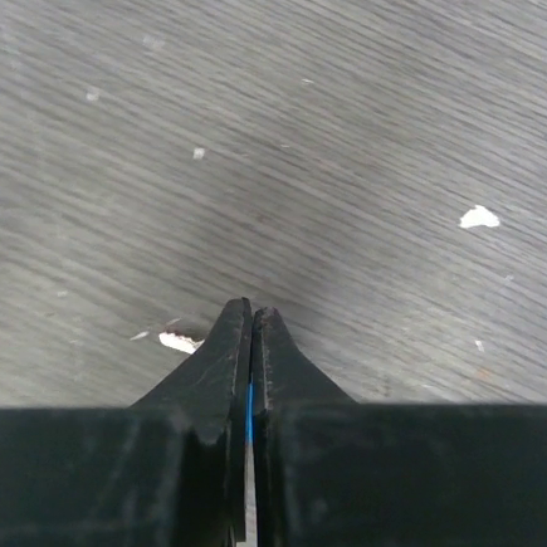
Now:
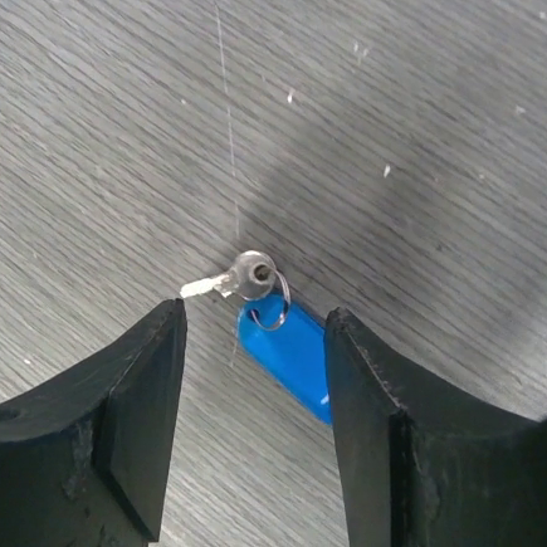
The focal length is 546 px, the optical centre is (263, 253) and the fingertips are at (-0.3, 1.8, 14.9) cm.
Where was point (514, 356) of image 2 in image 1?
[346, 307]
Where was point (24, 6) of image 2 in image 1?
out of view
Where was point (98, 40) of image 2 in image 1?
out of view
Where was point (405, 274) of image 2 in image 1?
[233, 250]
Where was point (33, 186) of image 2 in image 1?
out of view
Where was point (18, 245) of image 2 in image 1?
out of view
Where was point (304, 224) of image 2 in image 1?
[128, 218]
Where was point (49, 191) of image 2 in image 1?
out of view
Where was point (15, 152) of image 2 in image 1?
out of view
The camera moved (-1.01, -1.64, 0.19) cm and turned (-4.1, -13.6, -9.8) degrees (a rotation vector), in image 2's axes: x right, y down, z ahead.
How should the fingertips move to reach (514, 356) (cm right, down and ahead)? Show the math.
In image 1: (346, 307)
Lens distortion: small
With the camera's turn undone = (346, 307) rotated by (4.1, 13.6, 9.8) degrees = (477, 296)
Disparity in y = 296 - 356 = -60 px
Pixels from centre = 296 - 253 = 43 px
Depth = (focal length × move down - pixels from centre × move ahead) / disparity = (546 × (-1.64) - 43 × 0.19) / (-60) = (-895.44 - 8.17) / (-60) = -903.61 / (-60) = 15.1 cm
Right of the camera = (x - centre x) × depth / focal length = (514 - 263) × 15.1 / 546 = 6.9 cm
Down from the camera = (y - centre y) × depth / focal length = (356 - 253) × 15.1 / 546 = 2.8 cm
From the fingertips = (right, down, depth) - fingertips = (6.9, 2.8, 15.1) - (-0.3, 1.8, 14.9) = (7.2, 1.0, 0.2) cm
Would closing now pinch that exact spot? no
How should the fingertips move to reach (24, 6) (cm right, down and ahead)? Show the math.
In image 1: out of view, so can't triangulate
Depth ≈ 17.5 cm
Right of the camera ≈ -7.8 cm
Down from the camera ≈ -8.0 cm
From the fingertips = (right, down, depth) - fingertips = (-7.8, -8.0, 17.5) - (-0.3, 1.8, 14.9) = (-7.5, -9.8, 2.6) cm
Would closing now pinch that exact spot? no
